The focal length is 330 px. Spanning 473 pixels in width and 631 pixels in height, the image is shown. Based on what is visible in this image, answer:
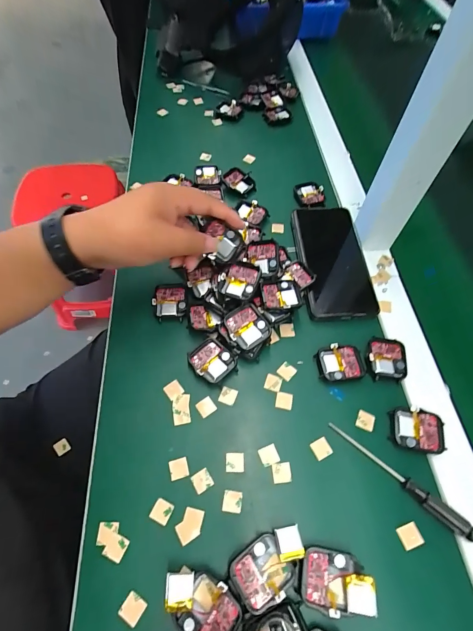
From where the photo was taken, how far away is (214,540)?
0.260m

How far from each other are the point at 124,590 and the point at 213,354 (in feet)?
0.650

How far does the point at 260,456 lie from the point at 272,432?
0.024m

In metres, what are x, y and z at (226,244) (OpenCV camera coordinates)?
(-0.010, -0.075, 0.343)

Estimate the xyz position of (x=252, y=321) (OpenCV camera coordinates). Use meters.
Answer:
(0.016, 0.006, 0.333)

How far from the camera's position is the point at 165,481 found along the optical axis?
28.2 cm

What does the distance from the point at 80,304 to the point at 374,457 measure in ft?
3.173

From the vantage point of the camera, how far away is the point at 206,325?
348mm

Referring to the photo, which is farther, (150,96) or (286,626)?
(150,96)

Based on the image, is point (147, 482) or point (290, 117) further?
point (290, 117)

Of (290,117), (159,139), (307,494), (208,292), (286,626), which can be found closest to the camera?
(286,626)

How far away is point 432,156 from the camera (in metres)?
0.304

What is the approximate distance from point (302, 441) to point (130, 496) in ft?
0.512

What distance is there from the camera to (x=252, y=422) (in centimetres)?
30.6

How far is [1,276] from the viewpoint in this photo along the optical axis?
0.283 meters

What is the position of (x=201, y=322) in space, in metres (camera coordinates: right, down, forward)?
(-0.037, 0.007, 0.349)

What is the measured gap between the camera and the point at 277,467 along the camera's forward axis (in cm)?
28.8

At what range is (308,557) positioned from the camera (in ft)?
0.815

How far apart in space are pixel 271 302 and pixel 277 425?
123mm

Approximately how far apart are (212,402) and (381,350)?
0.180 metres

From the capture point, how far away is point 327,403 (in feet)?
1.033

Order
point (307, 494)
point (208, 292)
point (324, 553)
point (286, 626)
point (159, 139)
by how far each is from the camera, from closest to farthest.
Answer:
point (286, 626), point (324, 553), point (307, 494), point (208, 292), point (159, 139)

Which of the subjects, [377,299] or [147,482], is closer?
[147,482]
